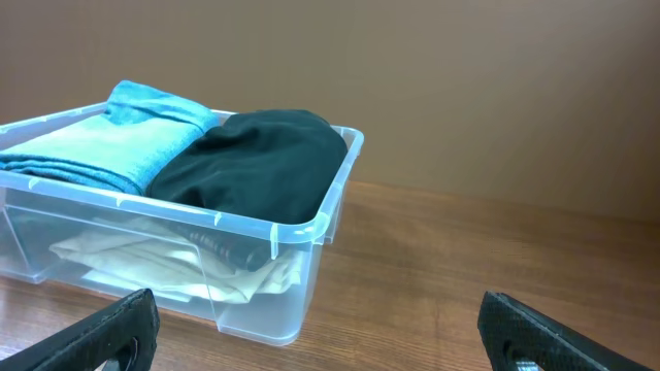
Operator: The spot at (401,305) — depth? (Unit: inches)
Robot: 13.9 in.
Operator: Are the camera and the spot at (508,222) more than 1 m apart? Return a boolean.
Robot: False
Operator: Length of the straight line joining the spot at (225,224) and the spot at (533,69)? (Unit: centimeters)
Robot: 51.1 cm.
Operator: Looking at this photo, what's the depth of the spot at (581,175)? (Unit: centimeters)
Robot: 55.8 cm.
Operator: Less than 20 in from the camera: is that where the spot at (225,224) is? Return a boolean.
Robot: True
